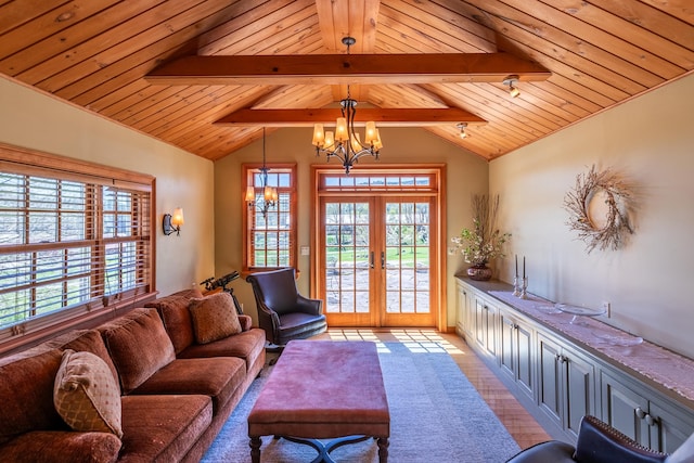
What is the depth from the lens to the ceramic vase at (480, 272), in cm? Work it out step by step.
Edge pixels: (466, 272), (491, 272)
Real size parallel to the image plane ≈ 33.1 cm
Size in the image = 491 − 466 = 25 px
Focal length ≈ 350 px
Distance from the camera = focal length × real size / size in the image = 350 × 33.1 / 25 = 463.4 cm
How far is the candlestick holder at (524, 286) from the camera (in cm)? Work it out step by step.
Edge pixels: (526, 277), (523, 299)
Real size parallel to the image plane ≈ 22.2 cm
Size in the image = √((526 − 523)² + (299 − 277)²) = 22 px
Distance from the camera = focal length × real size / size in the image = 350 × 22.2 / 22 = 353.2 cm
